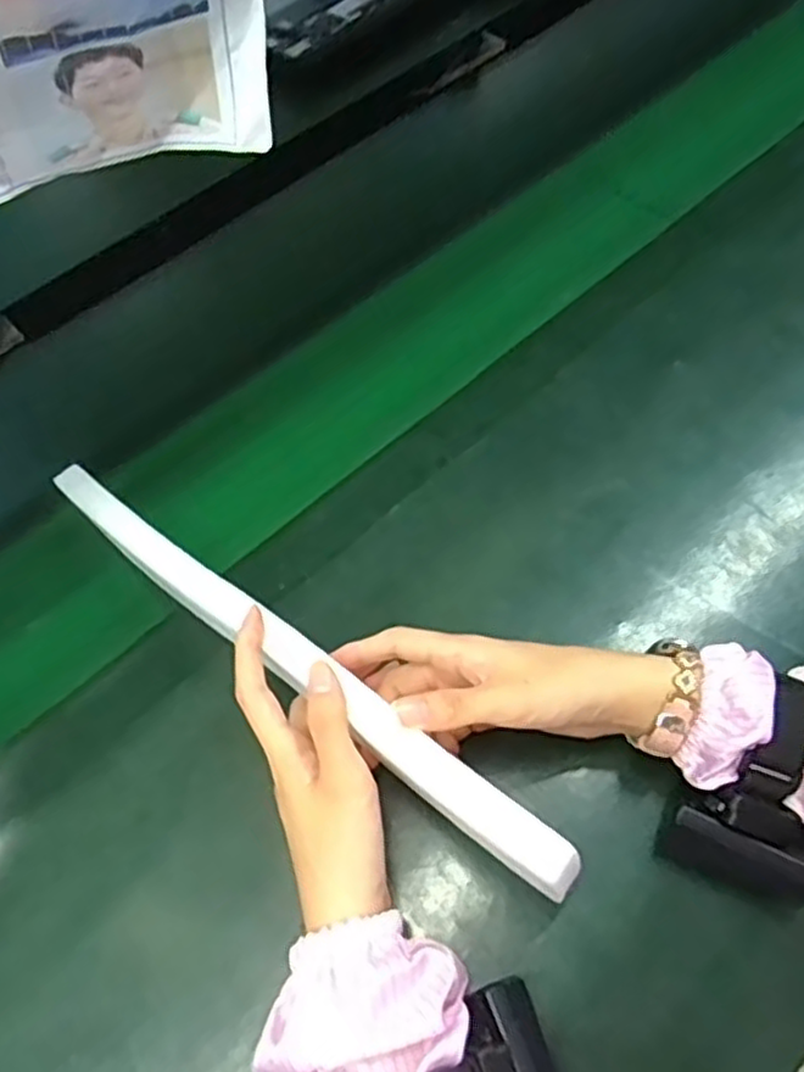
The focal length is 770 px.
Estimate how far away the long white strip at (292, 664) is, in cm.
39.5
